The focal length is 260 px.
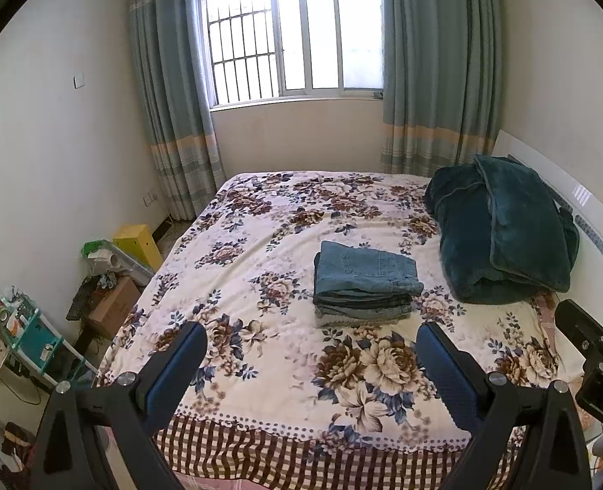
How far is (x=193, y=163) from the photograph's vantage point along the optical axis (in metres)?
1.910

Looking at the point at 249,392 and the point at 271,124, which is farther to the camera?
the point at 271,124

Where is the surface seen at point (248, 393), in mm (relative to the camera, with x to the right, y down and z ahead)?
(-154, 419, 639)

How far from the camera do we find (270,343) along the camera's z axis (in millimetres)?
772

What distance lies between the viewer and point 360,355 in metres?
0.720

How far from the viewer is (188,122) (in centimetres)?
169.0

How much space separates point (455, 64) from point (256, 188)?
1.601 meters

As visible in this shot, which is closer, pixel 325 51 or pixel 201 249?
pixel 201 249

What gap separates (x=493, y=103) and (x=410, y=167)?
85.4 centimetres

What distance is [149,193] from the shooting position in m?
1.955

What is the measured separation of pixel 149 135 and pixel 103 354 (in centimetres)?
169.2

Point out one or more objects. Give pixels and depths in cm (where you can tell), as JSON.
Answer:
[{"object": "cardboard box", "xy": [113, 308], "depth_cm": 126.8}, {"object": "dark green blanket", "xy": [504, 231], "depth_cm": 68.7}, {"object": "yellow box", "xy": [138, 246], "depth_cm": 156.2}, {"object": "floral bedspread", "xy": [266, 257], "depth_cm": 108.7}, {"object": "teal shelf", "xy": [28, 337]}]

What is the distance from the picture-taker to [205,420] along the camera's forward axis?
562mm

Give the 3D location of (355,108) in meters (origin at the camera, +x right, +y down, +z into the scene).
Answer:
(0.367, -0.946, 1.588)

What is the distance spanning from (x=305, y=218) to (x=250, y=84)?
133.2 centimetres

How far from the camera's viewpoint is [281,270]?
1.020 metres

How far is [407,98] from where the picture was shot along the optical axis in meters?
1.410

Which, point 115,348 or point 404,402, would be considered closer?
point 404,402
